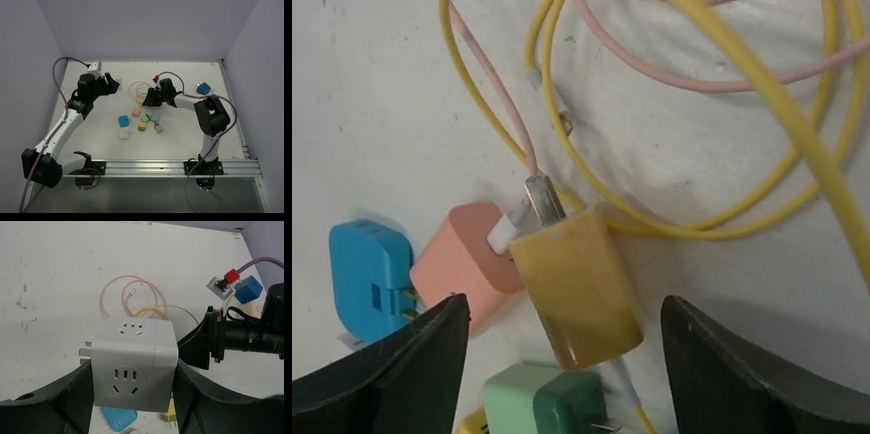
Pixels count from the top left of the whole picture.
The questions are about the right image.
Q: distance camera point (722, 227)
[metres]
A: Approximately 0.150 m.
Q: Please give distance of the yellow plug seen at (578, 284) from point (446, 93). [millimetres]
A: Around 117 mm, point to point.
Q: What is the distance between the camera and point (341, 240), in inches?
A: Around 10.0 in.
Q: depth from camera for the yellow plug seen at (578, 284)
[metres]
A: I'd say 0.136 m.
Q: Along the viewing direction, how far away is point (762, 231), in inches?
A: I'd estimate 5.6 in.
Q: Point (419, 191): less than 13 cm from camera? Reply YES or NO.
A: NO
